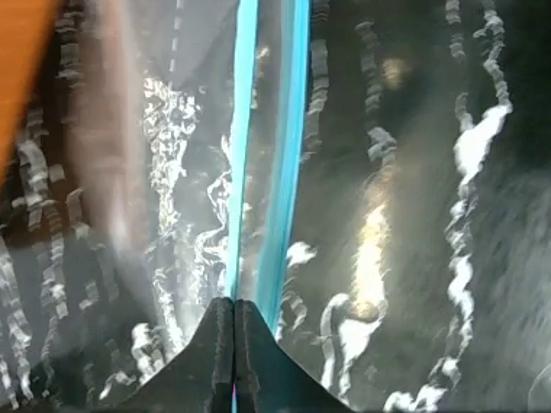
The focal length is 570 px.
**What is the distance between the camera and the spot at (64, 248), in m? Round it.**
0.39

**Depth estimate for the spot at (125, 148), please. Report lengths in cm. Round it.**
33

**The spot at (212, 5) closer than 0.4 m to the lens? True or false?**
true

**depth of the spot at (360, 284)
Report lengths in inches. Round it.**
10

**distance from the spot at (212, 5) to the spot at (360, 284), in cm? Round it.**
15

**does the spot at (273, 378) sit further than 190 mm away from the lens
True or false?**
false

